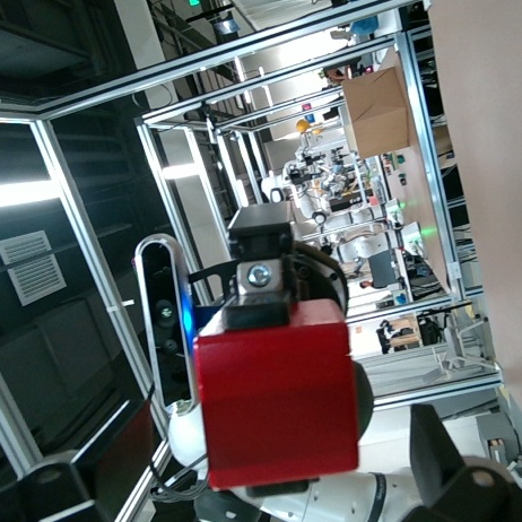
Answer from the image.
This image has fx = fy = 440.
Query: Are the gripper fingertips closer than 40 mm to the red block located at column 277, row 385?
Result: yes
